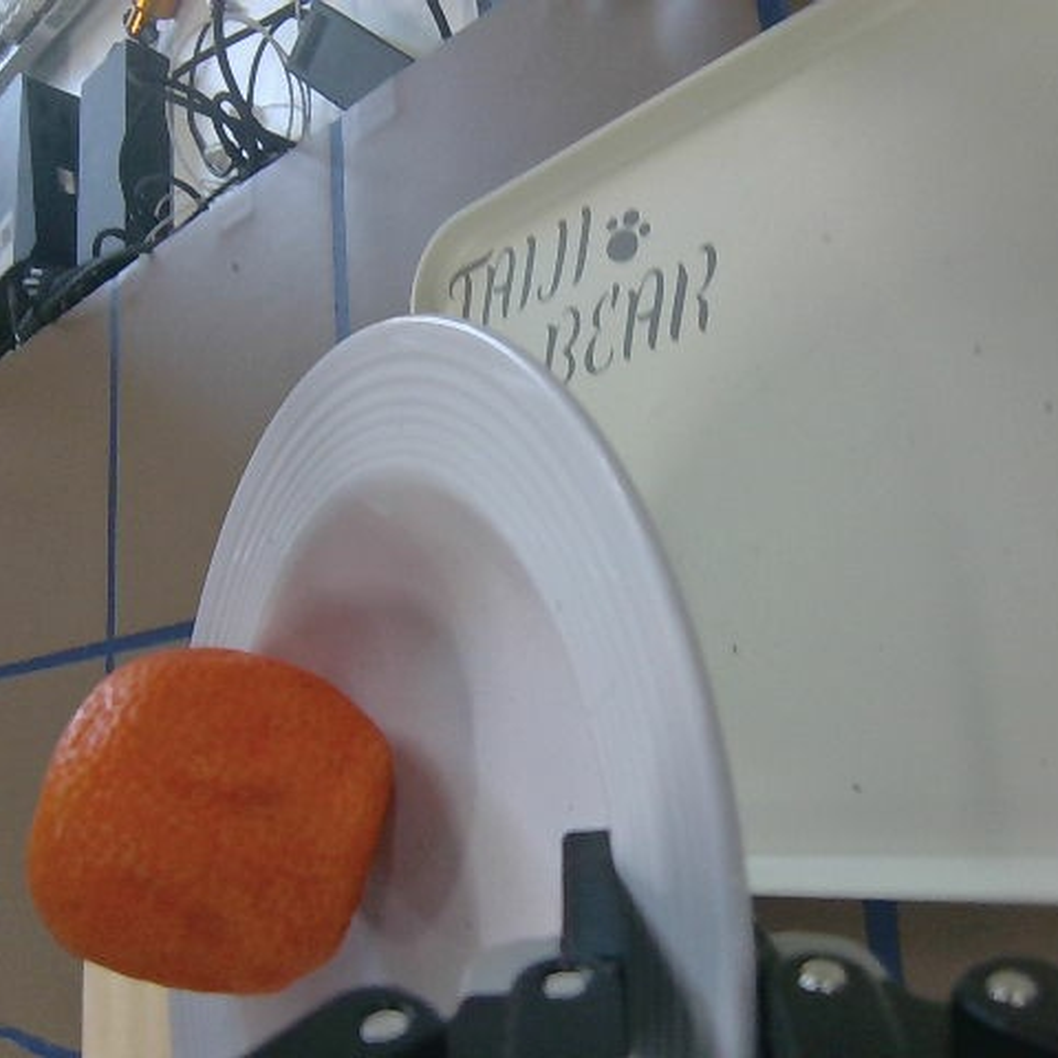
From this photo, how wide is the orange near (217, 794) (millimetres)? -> ~77 mm
